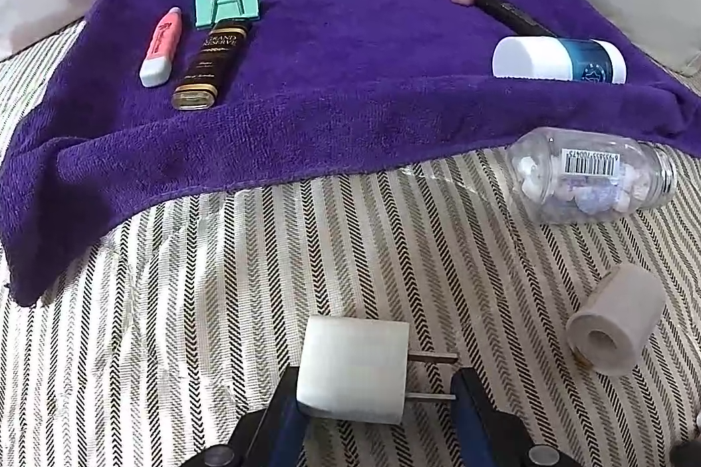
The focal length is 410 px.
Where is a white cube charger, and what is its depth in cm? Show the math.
Position in the image: (353, 378)
Endpoints: (299, 365), (406, 374)
Span in the image = √((406 - 299)² + (374 - 365)²) = 107 px
True span ≈ 2.8 cm
Depth = focal length × true span / span in the image = 410 × 2.8 / 107 = 10.7 cm
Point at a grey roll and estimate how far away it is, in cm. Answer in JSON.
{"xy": [616, 328], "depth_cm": 11.7}
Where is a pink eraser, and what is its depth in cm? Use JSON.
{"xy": [160, 45], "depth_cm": 18.2}
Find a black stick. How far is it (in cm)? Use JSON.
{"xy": [511, 14], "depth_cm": 22.8}
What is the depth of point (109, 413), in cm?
11.4
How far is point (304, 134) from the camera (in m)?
0.14
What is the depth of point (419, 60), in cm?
20.3
